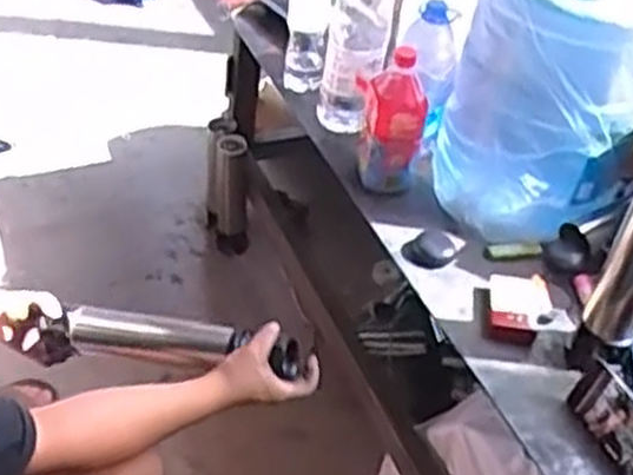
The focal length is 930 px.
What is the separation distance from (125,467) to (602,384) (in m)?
0.563

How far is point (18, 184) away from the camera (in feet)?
7.277

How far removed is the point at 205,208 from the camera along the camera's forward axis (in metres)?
2.207

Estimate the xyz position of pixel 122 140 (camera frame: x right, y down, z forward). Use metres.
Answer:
(-0.542, -0.269, 2.553)

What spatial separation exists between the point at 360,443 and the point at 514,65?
82.6 centimetres

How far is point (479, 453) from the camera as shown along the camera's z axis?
58.36 inches

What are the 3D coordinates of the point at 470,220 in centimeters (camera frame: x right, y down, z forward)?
(22.0, -2.4, 134.8)

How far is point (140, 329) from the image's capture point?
124.4 cm

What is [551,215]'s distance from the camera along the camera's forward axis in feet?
4.428

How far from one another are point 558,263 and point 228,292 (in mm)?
1017

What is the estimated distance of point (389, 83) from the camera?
133.4 centimetres

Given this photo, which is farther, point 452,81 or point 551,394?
point 452,81

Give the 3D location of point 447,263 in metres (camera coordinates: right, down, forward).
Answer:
(0.179, 0.035, 1.295)

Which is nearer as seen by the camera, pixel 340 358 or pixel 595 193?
pixel 595 193

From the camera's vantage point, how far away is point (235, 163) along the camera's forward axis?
207.3cm

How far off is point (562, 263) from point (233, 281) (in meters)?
1.001

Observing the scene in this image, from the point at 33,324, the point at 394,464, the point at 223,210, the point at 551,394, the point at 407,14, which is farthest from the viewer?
the point at 223,210

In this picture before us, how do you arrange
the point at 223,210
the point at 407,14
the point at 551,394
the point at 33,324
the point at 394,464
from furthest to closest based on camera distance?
the point at 223,210
the point at 394,464
the point at 407,14
the point at 33,324
the point at 551,394

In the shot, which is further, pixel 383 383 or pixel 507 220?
pixel 383 383

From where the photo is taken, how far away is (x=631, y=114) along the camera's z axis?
1.252 metres

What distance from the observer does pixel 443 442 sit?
5.046ft

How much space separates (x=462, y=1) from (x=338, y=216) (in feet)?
2.724

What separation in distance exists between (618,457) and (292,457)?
74.7cm
